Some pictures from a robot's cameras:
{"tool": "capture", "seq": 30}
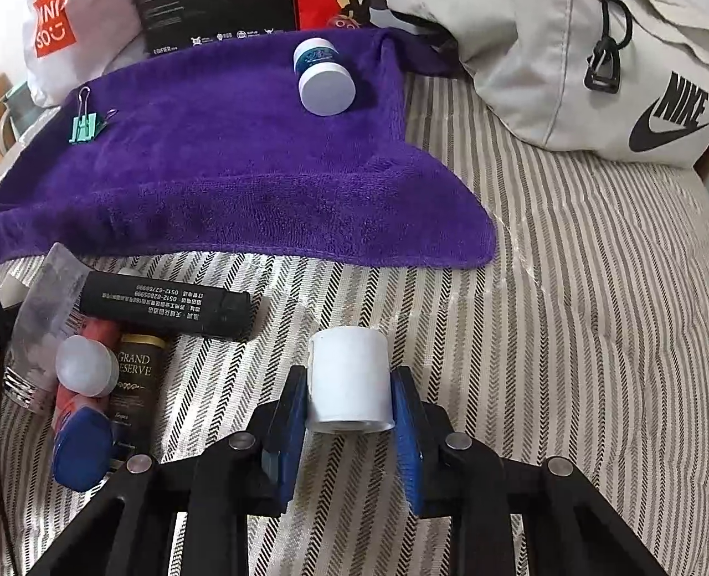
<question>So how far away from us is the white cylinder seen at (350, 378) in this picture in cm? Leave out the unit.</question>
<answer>9.8</answer>
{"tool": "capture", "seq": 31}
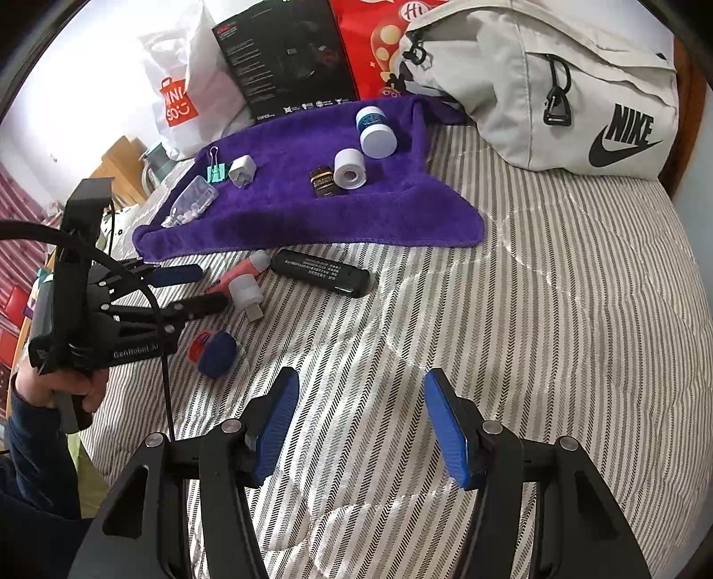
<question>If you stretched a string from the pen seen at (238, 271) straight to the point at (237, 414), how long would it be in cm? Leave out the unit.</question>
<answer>11.4</answer>
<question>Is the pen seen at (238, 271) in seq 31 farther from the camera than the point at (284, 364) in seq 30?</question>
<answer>Yes.</answer>
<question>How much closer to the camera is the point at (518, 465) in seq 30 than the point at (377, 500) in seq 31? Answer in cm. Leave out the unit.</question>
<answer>5.5</answer>
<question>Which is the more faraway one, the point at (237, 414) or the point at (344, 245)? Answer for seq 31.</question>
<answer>point at (344, 245)</answer>
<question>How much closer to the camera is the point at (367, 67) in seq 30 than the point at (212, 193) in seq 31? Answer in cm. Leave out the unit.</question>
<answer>6.1</answer>
